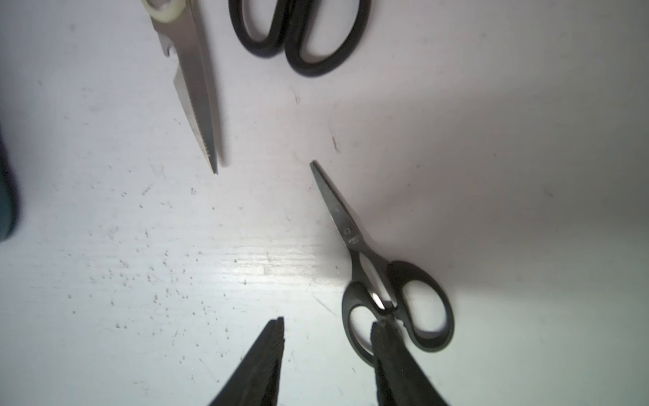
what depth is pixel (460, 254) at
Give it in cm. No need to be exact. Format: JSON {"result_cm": 12}
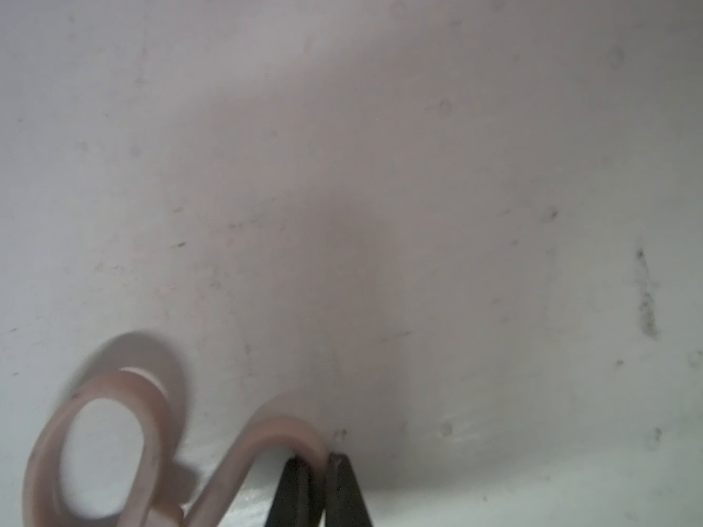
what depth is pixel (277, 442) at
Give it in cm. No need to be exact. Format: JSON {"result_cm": 8}
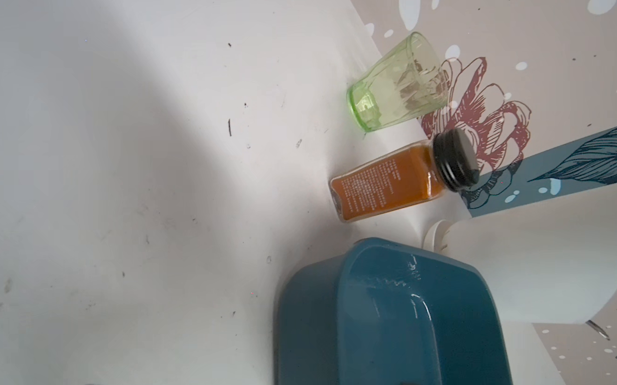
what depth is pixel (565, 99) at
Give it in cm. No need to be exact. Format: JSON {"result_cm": 50}
